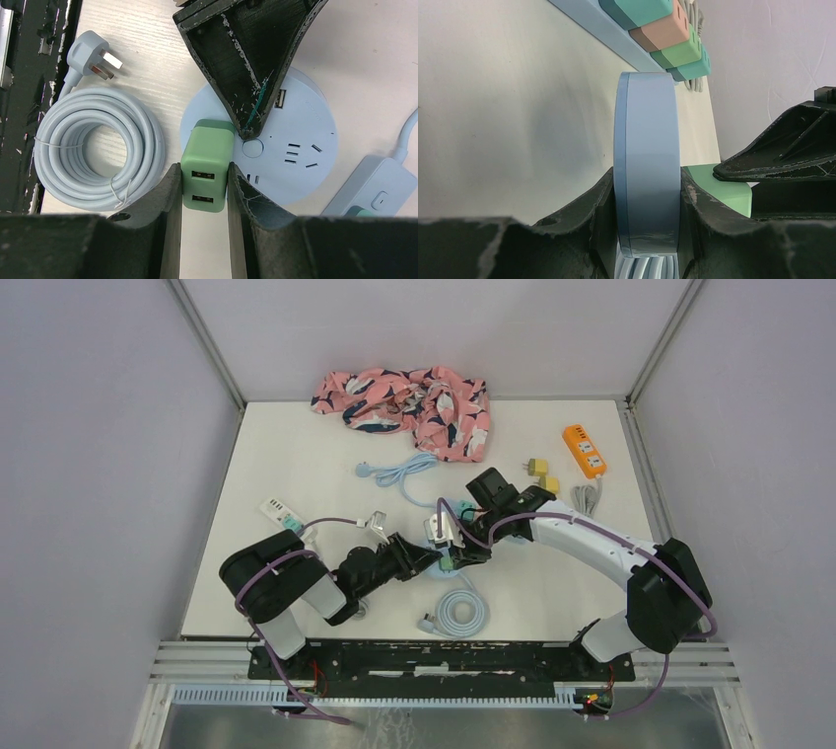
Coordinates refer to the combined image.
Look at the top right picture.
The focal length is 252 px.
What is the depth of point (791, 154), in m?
0.15
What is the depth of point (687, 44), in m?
0.24
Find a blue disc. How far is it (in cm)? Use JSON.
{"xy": [646, 162], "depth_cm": 10.4}
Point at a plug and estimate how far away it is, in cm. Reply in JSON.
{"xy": [725, 189], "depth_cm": 15.1}
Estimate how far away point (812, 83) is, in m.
0.61
